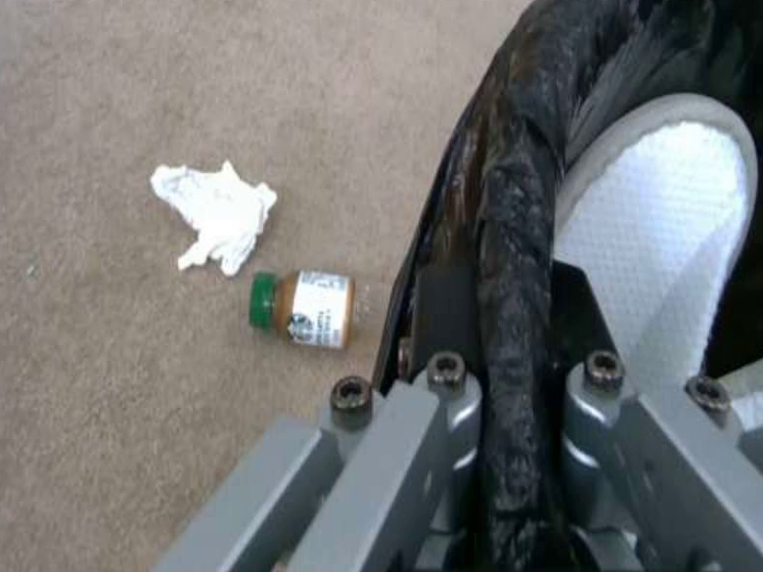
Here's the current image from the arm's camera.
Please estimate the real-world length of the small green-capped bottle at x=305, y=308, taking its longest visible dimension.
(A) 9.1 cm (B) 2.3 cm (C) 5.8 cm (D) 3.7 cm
(A)
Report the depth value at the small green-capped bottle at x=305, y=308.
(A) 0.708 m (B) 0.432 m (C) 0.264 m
(B)
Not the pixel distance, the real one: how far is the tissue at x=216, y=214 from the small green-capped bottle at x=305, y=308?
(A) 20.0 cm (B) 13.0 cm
(B)
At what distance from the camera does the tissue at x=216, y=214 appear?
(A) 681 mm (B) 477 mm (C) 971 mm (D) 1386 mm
(B)
